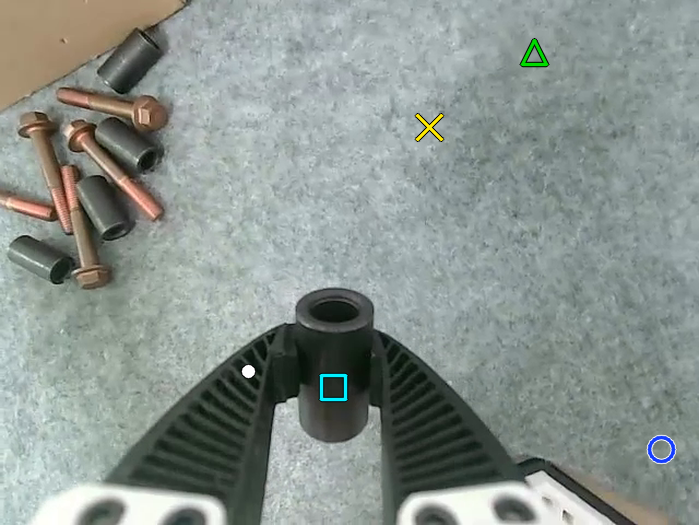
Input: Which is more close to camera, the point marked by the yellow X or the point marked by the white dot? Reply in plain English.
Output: the point marked by the white dot
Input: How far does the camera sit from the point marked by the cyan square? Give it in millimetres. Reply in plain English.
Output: 126 mm, roughly.
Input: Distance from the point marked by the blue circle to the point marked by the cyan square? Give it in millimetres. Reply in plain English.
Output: About 178 mm.
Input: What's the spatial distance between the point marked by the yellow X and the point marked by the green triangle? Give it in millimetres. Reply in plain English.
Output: My estimate is 60 mm.
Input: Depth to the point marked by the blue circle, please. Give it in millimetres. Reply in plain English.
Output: The point marked by the blue circle sits about 221 mm away.
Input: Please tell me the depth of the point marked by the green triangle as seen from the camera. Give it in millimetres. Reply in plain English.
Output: The depth is 240 mm.
